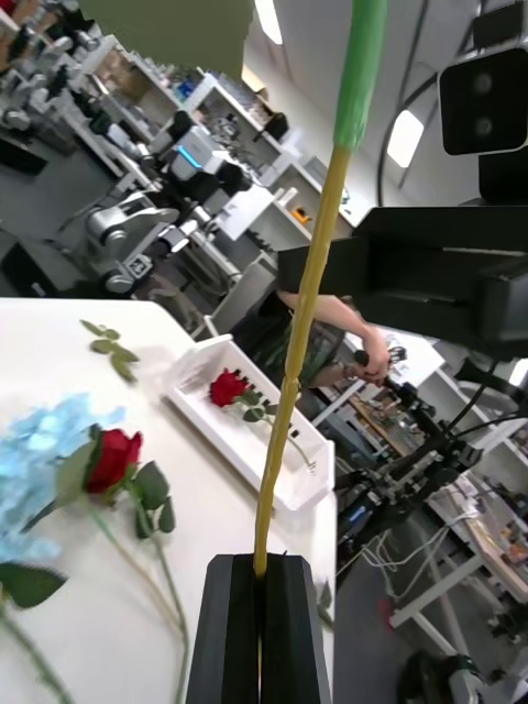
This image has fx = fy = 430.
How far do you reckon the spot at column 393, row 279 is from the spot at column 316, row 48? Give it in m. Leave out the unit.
5.63
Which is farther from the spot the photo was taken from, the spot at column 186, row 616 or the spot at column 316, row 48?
spot at column 316, row 48
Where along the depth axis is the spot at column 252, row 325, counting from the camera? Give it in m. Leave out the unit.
1.45
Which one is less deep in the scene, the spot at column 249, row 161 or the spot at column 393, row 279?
spot at column 393, row 279
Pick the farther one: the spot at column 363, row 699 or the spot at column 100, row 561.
spot at column 363, row 699
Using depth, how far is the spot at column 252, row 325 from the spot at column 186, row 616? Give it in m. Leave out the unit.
1.05
